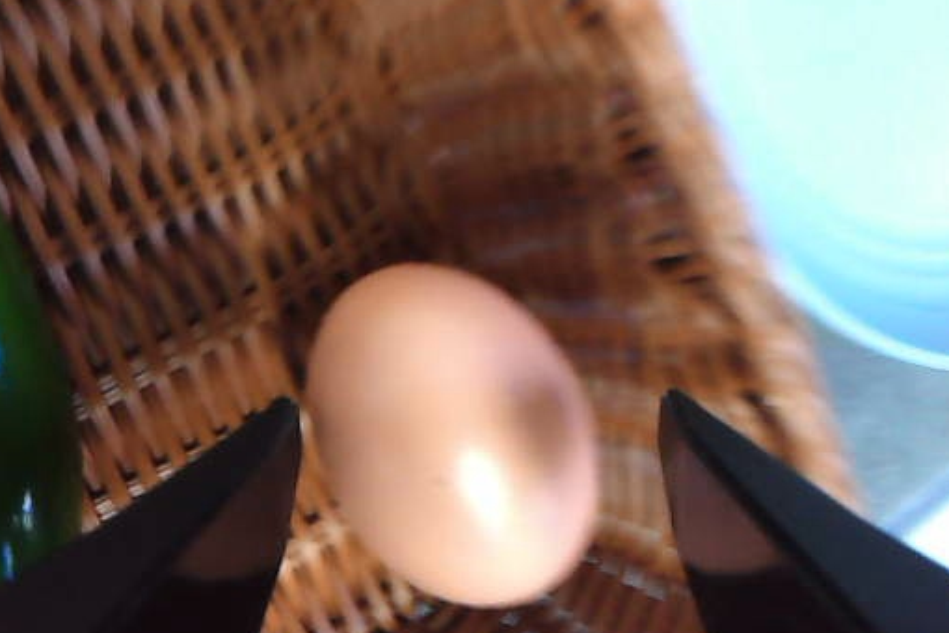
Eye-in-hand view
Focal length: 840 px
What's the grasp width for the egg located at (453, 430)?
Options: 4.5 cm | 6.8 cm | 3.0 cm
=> 4.5 cm
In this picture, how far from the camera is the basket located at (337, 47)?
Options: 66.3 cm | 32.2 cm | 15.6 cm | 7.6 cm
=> 15.6 cm
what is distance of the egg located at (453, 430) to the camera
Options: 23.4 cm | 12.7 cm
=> 12.7 cm
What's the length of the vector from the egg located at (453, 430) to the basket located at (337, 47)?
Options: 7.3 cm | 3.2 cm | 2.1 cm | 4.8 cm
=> 7.3 cm
